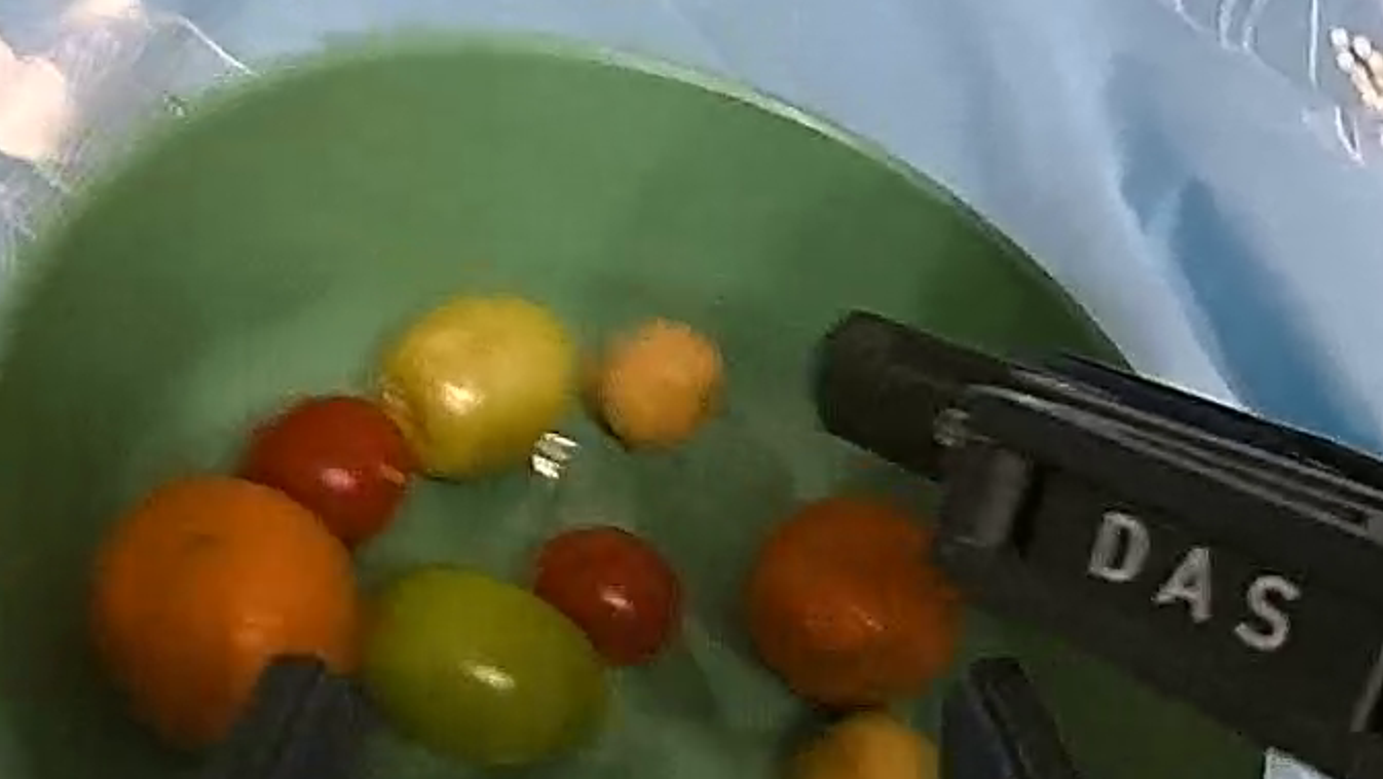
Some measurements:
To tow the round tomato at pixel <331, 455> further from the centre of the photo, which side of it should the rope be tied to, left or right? left
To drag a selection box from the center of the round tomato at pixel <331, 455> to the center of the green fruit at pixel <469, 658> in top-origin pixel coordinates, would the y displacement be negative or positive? positive
